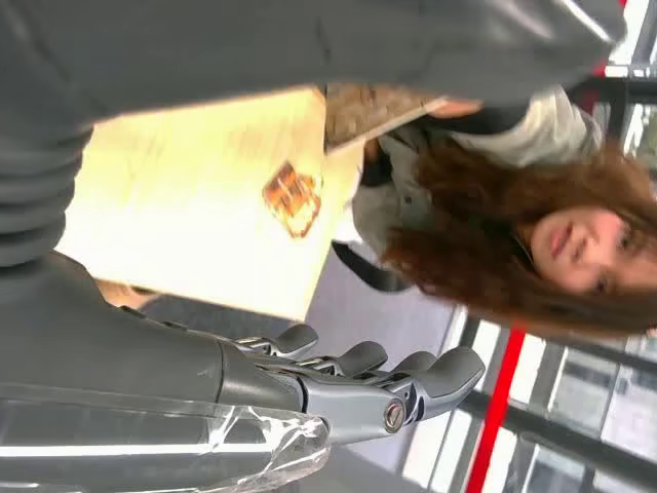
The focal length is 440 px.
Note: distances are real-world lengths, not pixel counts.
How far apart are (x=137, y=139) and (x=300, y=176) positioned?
0.662ft

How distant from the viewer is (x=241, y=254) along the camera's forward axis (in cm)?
49.2

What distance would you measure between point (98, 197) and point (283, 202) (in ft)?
0.684

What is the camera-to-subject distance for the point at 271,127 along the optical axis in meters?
0.488

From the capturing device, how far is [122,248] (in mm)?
387

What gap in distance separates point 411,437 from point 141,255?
281.9cm

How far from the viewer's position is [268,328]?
4.875ft

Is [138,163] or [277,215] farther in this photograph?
[277,215]

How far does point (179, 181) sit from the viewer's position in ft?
1.368

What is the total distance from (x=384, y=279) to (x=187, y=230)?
21.96 inches

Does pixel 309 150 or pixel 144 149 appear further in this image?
pixel 309 150

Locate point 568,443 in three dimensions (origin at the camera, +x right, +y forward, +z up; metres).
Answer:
(1.479, 2.591, -1.214)

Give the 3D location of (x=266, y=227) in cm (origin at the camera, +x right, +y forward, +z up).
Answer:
(-7.0, 51.3, 2.2)

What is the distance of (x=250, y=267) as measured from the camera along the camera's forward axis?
50.6 cm

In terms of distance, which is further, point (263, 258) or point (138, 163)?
point (263, 258)

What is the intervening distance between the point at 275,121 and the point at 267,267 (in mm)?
166

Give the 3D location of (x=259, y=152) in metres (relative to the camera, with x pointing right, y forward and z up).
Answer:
(-0.073, 0.482, 0.101)

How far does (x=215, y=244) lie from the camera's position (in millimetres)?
462

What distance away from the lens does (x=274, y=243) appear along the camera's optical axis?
52.8 cm

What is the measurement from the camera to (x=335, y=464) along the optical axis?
1.107 m

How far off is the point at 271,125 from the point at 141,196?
16.4 cm
